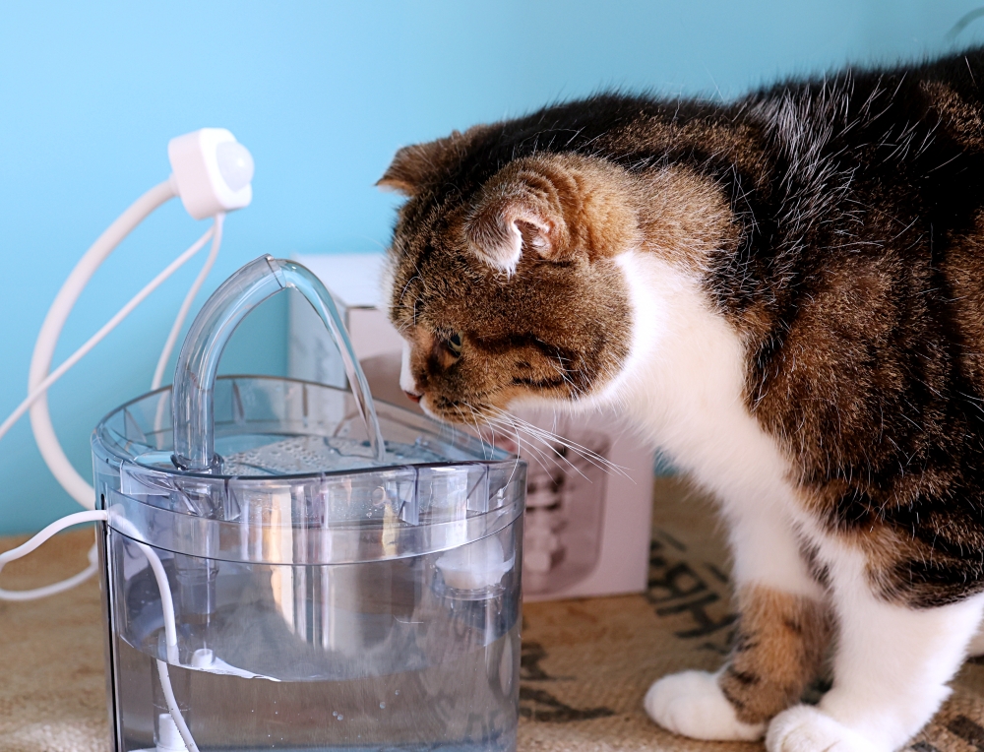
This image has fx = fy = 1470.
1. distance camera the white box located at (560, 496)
roughly 73.1 centimetres
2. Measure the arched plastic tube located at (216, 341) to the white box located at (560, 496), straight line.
roughly 22.9 centimetres
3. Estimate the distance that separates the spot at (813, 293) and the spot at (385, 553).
roughly 19.4 centimetres
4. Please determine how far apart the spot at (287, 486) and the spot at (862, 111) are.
roughly 28.0 centimetres
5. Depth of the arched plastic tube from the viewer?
roughly 56.4 centimetres
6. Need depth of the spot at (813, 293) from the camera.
roughly 57.4 centimetres
